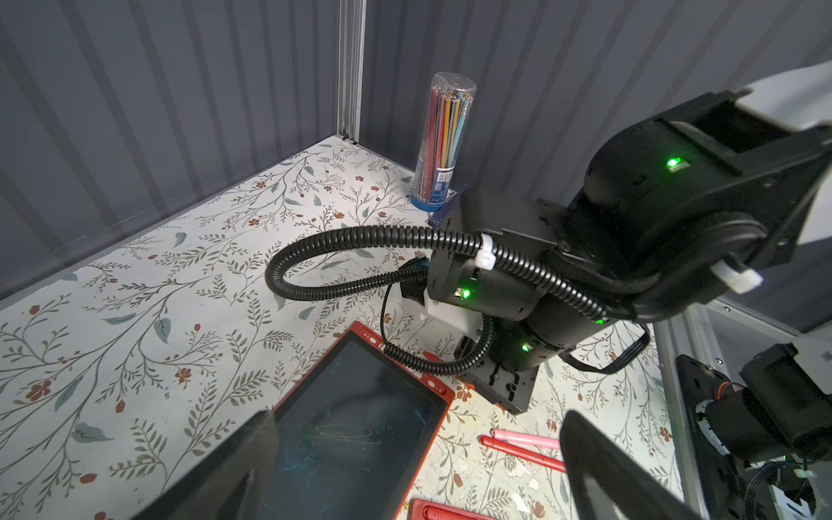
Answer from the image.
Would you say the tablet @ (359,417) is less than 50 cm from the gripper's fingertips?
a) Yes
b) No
a

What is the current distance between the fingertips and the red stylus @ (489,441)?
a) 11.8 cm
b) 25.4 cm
b

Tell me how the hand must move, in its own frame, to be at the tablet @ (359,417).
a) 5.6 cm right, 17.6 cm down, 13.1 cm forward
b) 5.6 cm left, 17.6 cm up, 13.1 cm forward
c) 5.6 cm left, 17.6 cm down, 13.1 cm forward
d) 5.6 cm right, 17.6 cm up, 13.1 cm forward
c

